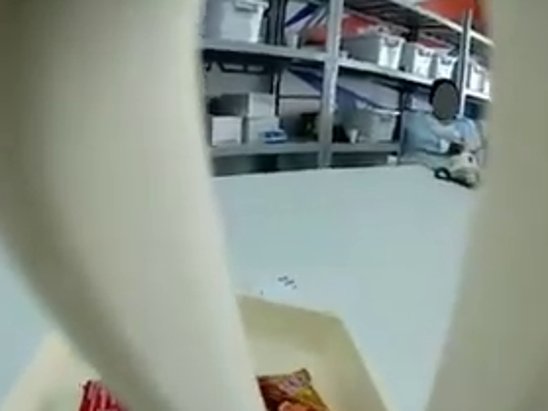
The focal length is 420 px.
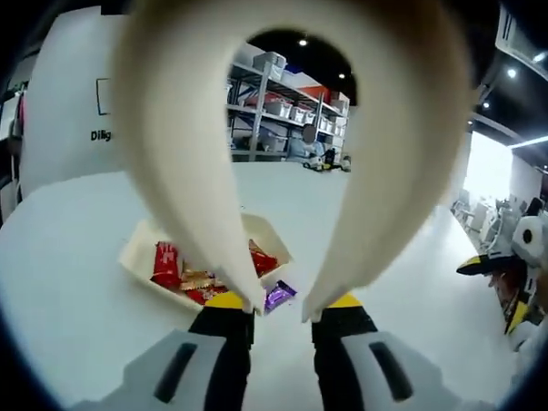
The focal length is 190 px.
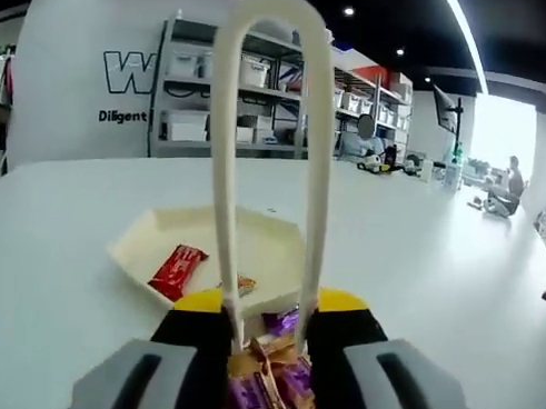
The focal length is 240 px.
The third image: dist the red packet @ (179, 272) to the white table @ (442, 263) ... 1 ft.
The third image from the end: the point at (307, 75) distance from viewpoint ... 10 ft.
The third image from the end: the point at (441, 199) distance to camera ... 3 ft.
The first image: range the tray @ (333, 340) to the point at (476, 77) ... 13 ft.
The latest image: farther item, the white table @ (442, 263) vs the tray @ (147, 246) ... The white table.
